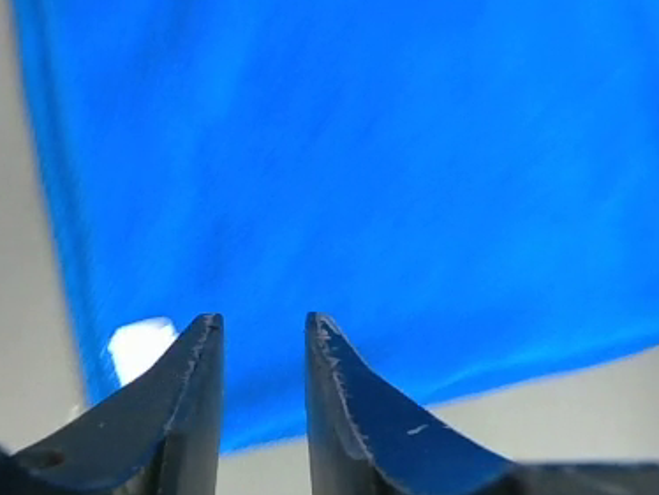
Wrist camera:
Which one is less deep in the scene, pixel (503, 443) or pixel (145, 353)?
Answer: Pixel (145, 353).
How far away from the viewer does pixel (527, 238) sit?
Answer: Around 282 mm.
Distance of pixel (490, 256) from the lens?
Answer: Around 276 mm.
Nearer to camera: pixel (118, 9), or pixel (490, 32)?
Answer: Pixel (118, 9).
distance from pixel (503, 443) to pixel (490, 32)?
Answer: Around 173 mm.
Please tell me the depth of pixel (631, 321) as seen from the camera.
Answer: Around 321 mm.
